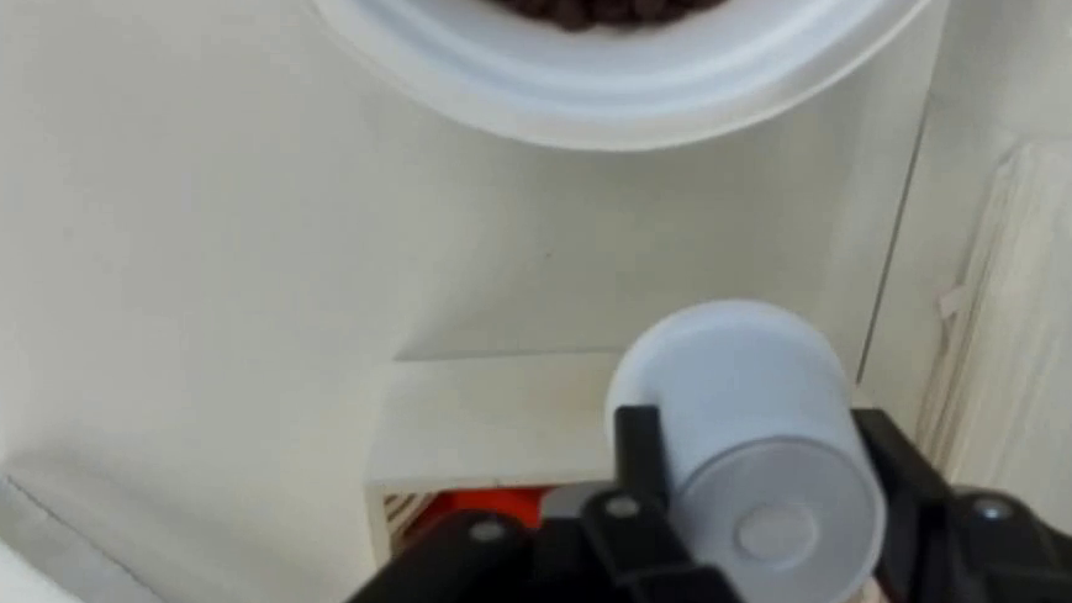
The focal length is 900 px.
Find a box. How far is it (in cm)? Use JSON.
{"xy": [491, 422], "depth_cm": 23.3}
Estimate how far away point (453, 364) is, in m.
0.26
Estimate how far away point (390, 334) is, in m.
0.26
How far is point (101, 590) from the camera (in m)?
0.28
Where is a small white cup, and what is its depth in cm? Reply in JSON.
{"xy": [748, 386], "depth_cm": 15.4}
